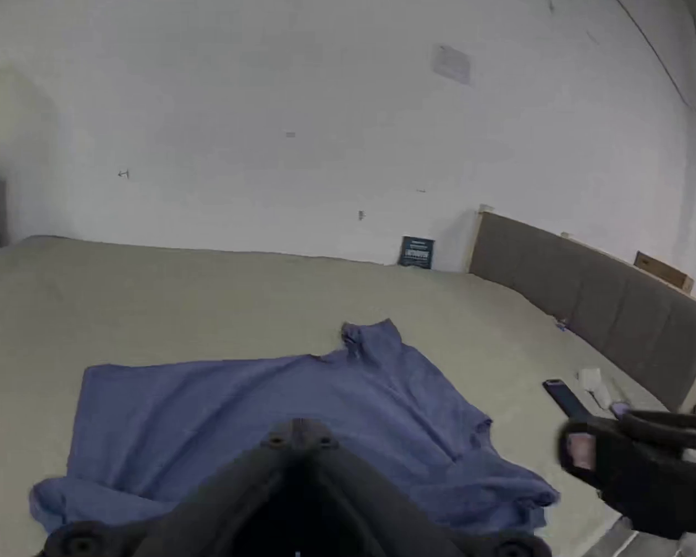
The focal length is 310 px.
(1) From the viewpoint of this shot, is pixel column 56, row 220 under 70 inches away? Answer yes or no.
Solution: Yes.
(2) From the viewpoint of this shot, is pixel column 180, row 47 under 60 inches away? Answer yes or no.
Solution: Yes.
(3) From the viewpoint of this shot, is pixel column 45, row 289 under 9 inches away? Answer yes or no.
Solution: No.
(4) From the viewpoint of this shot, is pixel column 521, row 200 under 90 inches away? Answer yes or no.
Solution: Yes.
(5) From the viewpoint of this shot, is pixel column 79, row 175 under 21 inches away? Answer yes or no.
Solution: No.
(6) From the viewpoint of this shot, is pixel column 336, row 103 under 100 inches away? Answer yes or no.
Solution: Yes.
